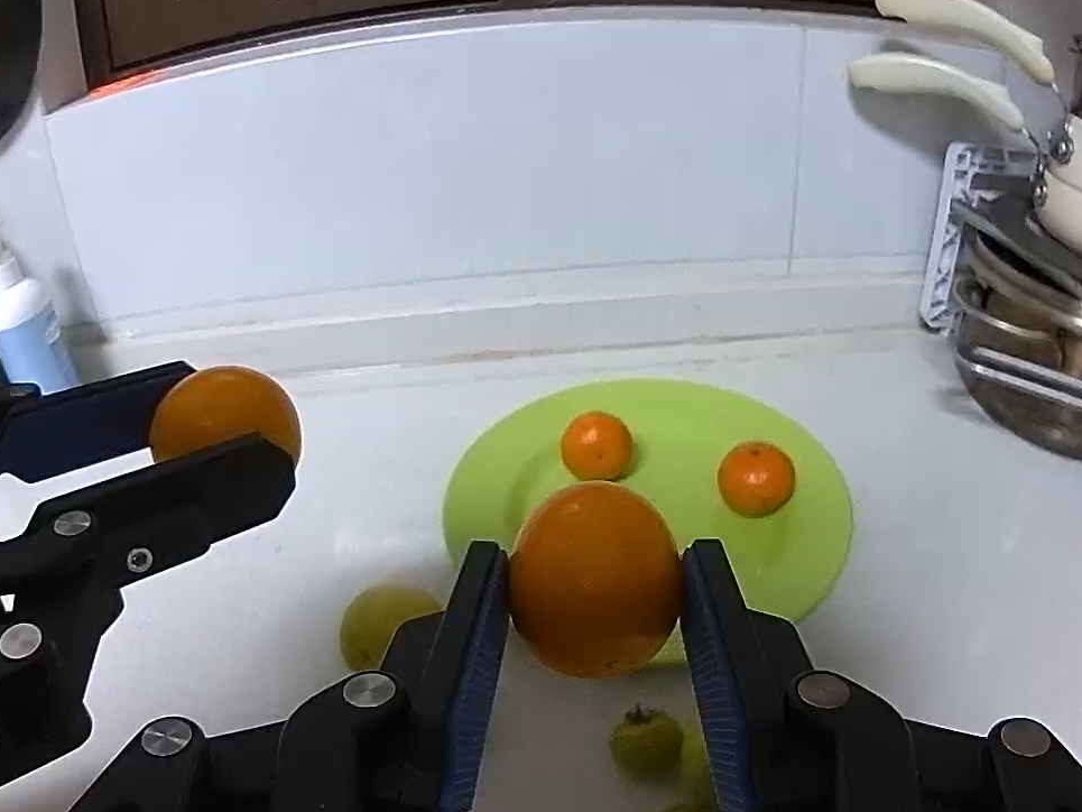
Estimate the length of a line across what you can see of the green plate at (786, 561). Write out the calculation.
Physical size: about 22.2 cm
Opposite edges: (463, 456), (851, 518)
Size in the image = sqrt((851 - 463)^2 + (518 - 456)^2) = 393 px
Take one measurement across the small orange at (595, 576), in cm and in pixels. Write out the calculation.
Physical size: about 3.5 cm
Opposite edges: (595, 481), (595, 676)
Size in the image = 676 - 481 = 195 px
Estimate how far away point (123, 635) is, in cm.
29.6
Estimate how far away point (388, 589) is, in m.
0.284
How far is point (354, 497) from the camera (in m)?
0.398
